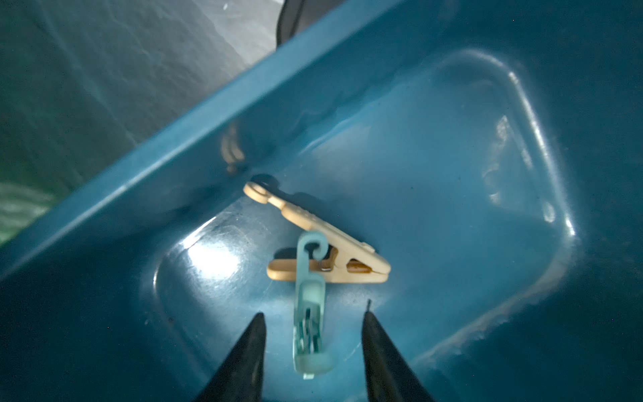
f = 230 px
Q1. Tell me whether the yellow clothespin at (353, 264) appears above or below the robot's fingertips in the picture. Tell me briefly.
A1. In the picture, the yellow clothespin at (353, 264) is above the robot's fingertips.

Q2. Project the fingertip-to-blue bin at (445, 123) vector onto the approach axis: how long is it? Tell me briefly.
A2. Approximately 5.4 cm.

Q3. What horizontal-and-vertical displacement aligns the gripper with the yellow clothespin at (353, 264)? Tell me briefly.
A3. I'd say 1.8 cm right and 1.1 cm up.

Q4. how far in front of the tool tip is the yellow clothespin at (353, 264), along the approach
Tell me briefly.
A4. About 2.2 cm.

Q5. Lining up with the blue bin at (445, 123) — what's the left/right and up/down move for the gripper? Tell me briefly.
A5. Go 6.4 cm right and 6.8 cm up.

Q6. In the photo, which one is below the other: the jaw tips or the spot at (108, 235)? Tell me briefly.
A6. In the photo, the jaw tips are below the spot at (108, 235).

